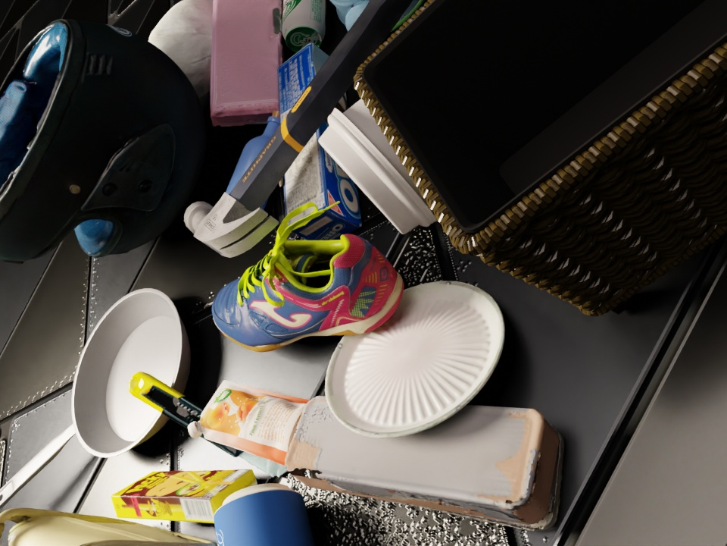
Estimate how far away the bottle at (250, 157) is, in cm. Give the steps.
Edge pixels: (279, 117), (226, 190)
Physical size ≈ 10.3 cm
Size in pixels = √((279 - 226)² + (190 - 117)²) = 90 px
Focal length ≈ 690 px
Depth = focal length · physical size / size in pixels = 690 · 10.3 / 90 = 79.0 cm
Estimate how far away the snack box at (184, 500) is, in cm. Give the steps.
Edge pixels: (125, 487), (253, 484)
Physical size ≈ 12.5 cm
Size in pixels = √((253 - 125)² + (487 - 484)²) = 128 px
Depth = focal length · physical size / size in pixels = 690 · 12.5 / 128 = 67.4 cm
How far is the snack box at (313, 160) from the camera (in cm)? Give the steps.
Edge pixels: (292, 55), (333, 238)
Physical size ≈ 19.9 cm
Size in pixels = √((333 - 292)² + (238 - 55)²) = 188 px
Depth = focal length · physical size / size in pixels = 690 · 19.9 / 188 = 73.0 cm
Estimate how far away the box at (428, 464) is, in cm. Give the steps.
Edge pixels: (295, 426), (562, 477)
Physical size ≈ 20.9 cm
Size in pixels = √((562 - 295)² + (477 - 426)²) = 272 px
Depth = focal length · physical size / size in pixels = 690 · 20.9 / 272 = 53.0 cm
